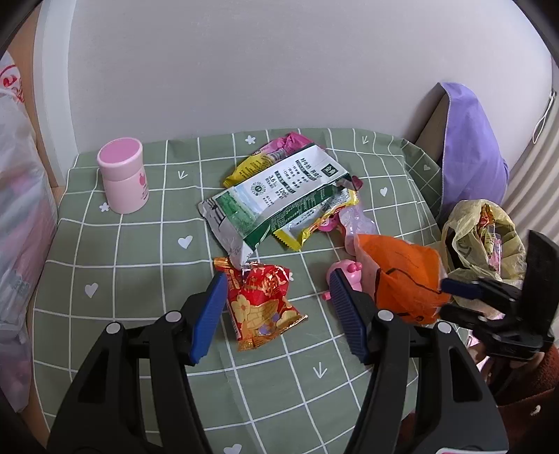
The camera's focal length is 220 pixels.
Is the green checked cloth near (140, 251) less than 23 centimetres away from where the picture was taken? -> yes
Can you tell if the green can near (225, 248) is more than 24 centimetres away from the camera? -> not in frame
